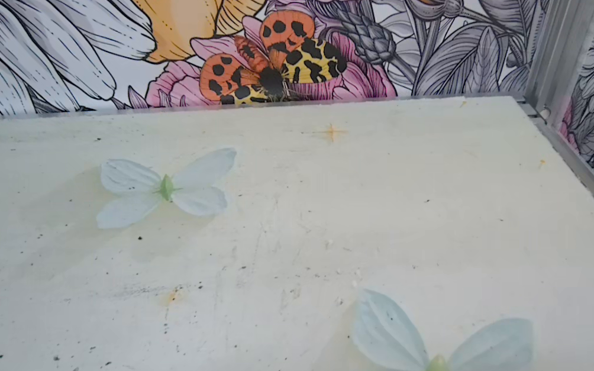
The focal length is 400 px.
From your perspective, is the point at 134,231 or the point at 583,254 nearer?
the point at 583,254

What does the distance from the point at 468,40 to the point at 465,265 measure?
0.931 ft

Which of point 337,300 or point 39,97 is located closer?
point 337,300

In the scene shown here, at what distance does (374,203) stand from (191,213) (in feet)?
0.430

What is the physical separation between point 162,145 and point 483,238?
270 millimetres

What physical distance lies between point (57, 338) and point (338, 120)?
25.1 centimetres

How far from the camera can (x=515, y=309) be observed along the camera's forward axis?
211 millimetres

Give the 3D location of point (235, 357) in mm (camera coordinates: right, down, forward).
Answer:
(-31, 86, 215)

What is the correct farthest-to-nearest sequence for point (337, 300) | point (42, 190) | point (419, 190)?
point (42, 190) → point (419, 190) → point (337, 300)

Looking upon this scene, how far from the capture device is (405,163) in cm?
32.1

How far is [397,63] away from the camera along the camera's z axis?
17.33 inches

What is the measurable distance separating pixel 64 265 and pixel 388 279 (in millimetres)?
203

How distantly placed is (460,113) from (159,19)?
0.297 meters

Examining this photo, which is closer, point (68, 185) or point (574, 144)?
point (68, 185)

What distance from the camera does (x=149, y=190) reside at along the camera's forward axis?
1.073 ft

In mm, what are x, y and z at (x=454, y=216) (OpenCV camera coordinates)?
(115, 21, 271)

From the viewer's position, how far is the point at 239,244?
0.907 feet

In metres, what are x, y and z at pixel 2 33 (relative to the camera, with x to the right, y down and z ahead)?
(-0.256, -0.126, 0.436)

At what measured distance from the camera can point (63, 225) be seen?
1.012 feet

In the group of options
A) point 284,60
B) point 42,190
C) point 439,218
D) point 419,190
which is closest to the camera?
point 439,218

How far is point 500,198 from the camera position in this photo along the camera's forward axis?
280mm

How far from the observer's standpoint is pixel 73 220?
1.023 feet

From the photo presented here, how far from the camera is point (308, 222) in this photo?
284 millimetres
